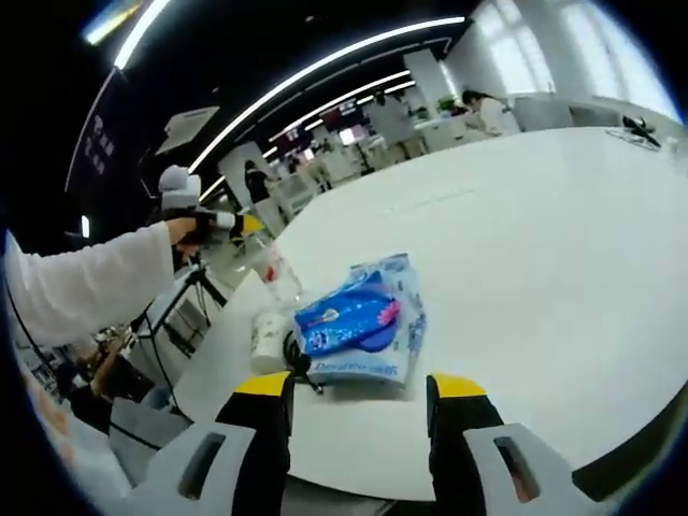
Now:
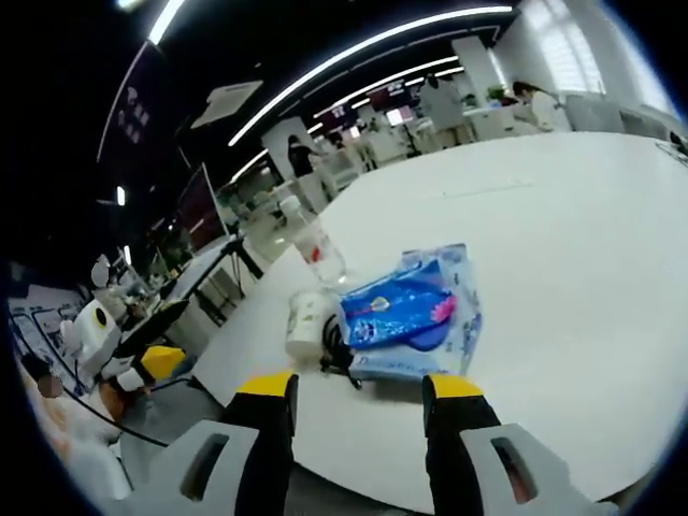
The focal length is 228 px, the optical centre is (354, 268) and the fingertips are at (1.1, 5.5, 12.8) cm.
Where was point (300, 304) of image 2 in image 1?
[261, 322]
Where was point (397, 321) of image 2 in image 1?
[346, 328]
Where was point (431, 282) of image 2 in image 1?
[375, 290]
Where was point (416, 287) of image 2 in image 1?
[362, 296]
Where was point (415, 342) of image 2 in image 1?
[364, 345]
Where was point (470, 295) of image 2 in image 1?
[413, 298]
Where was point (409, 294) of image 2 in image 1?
[356, 303]
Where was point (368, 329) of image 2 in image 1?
[321, 338]
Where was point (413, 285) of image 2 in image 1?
[359, 295]
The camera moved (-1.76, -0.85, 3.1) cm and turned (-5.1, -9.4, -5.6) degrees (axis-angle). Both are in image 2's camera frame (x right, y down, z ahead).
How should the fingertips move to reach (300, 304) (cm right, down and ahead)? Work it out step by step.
Match in image 1: (261, 322)
Lens distortion: too large to triangulate
Depth by eye ≈ 30.9 cm
Right of the camera ≈ -7.5 cm
Down from the camera ≈ 5.0 cm
From the fingertips = (right, down, depth) − fingertips = (-7.5, 5.0, 30.9) − (1.1, 5.5, 12.8) = (-8.6, -0.5, 18.1) cm
Would the fingertips close on that exact spot? no
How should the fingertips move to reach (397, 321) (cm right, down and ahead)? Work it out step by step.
Match in image 1: (346, 328)
Lens distortion: too large to triangulate
Depth by eye ≈ 23.8 cm
Right of the camera ≈ 4.7 cm
Down from the camera ≈ 5.8 cm
From the fingertips = (right, down, depth) − fingertips = (4.7, 5.8, 23.8) − (1.1, 5.5, 12.8) = (3.6, 0.3, 11.0) cm
Would the fingertips close on that exact spot? no
